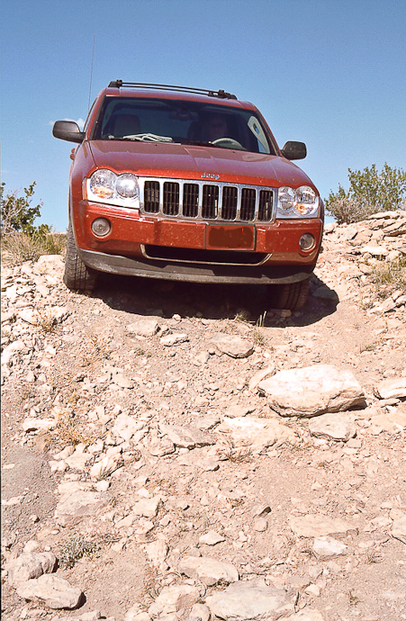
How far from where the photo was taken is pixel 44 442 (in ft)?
14.1

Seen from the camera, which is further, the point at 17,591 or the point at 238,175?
the point at 238,175

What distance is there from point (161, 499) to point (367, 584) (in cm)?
132

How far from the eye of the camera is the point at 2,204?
8828mm

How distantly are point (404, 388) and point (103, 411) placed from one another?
95.2 inches

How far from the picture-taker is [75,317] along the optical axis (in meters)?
5.73

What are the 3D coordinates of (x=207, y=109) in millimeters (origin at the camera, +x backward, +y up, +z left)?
(-6914, 2332, -52)

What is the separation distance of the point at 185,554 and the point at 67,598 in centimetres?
68

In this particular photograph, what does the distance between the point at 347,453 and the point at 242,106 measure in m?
4.56

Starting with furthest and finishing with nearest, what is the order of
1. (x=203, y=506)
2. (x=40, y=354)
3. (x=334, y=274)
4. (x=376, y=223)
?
(x=376, y=223) → (x=334, y=274) → (x=40, y=354) → (x=203, y=506)

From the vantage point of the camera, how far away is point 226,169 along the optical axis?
17.7 feet

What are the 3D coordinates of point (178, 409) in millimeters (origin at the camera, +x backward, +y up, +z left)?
(-4676, -773, 190)

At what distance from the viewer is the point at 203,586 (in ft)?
10.2

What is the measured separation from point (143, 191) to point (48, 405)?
195cm

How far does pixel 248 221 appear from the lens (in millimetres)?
5355

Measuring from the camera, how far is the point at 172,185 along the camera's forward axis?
5.15 m

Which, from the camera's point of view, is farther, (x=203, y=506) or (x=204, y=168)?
(x=204, y=168)

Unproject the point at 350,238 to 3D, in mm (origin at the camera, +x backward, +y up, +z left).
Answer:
(-8562, 1027, -2119)

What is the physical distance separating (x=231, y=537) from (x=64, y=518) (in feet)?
3.39

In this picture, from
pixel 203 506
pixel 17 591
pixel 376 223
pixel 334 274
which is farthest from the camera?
pixel 376 223

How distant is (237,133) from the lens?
6.86 metres

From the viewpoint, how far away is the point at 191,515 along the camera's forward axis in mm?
3656
